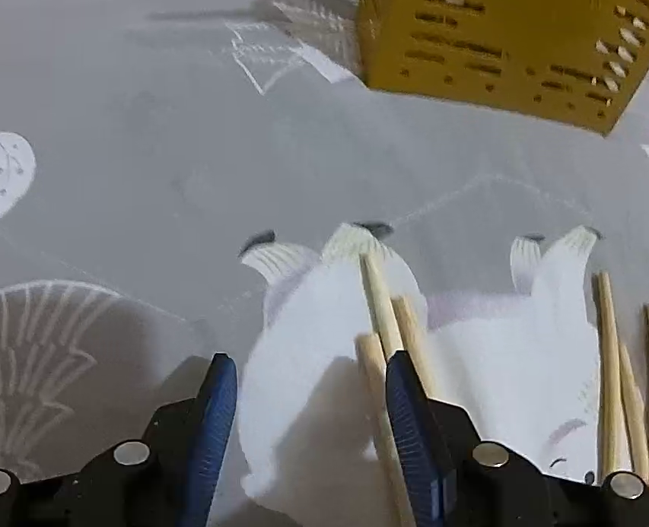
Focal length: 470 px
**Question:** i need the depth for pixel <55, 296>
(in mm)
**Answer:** 134

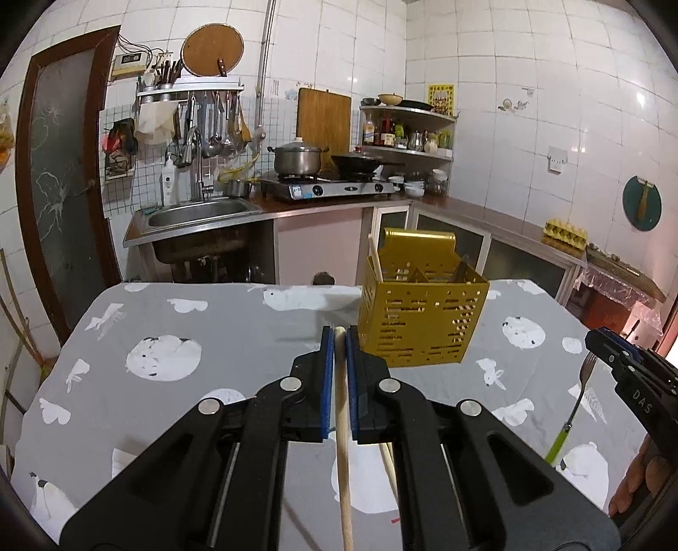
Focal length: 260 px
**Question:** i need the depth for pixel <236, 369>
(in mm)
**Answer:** 297

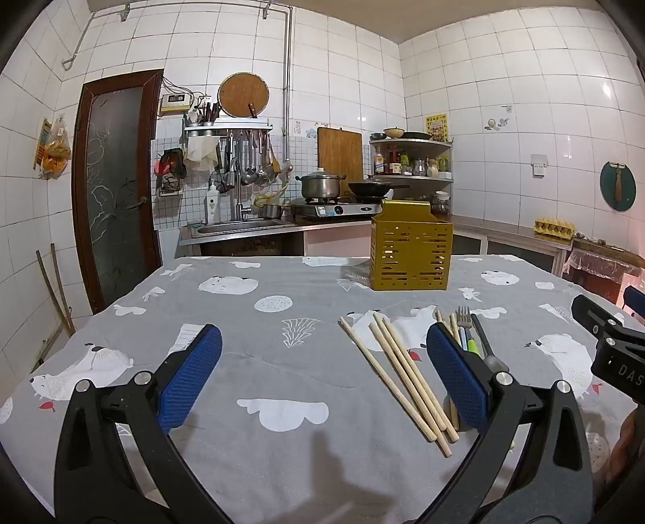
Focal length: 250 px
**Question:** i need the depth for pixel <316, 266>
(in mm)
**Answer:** 574

